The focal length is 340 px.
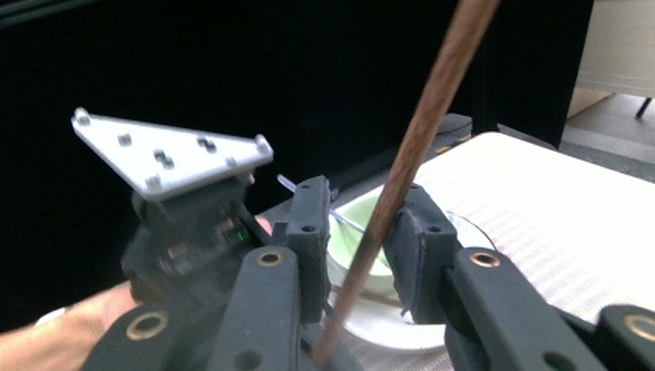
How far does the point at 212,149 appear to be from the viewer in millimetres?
153

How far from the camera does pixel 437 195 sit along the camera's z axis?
18.28 inches

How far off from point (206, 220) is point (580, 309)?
1.048 ft

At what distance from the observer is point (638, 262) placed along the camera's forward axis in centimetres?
31.0

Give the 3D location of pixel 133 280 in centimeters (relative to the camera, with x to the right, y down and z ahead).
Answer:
(-9.3, 4.6, 16.1)

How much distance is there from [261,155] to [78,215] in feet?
3.856

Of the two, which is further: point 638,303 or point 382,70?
point 382,70

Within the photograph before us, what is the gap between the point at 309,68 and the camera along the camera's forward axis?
4.027 feet

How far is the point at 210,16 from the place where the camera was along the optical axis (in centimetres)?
99.1

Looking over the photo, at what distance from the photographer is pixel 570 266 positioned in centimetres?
32.4

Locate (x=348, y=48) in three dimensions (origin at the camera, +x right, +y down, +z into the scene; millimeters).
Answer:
(84, -517, 1266)

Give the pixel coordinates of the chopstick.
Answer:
[431,99]

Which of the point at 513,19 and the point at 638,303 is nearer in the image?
the point at 638,303

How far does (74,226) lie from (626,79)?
2051mm

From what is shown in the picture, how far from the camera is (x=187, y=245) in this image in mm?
167

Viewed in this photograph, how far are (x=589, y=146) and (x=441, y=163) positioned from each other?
1379 mm

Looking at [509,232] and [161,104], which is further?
[161,104]

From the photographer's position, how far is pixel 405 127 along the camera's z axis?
1.596m
